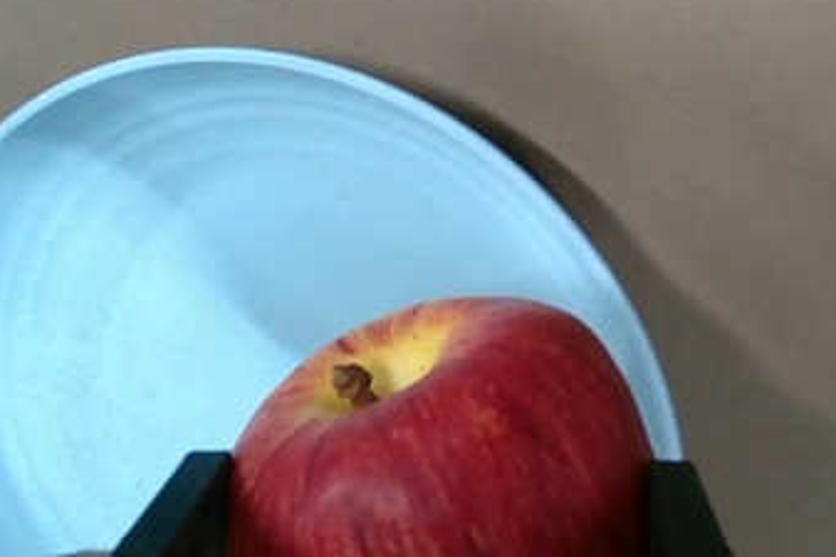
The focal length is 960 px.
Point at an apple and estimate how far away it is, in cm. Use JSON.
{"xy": [439, 518], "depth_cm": 12.4}
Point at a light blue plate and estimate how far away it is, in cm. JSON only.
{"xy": [186, 216], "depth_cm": 23.9}
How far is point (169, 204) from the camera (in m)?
0.238
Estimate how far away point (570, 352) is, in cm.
14.6
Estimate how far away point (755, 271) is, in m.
0.213
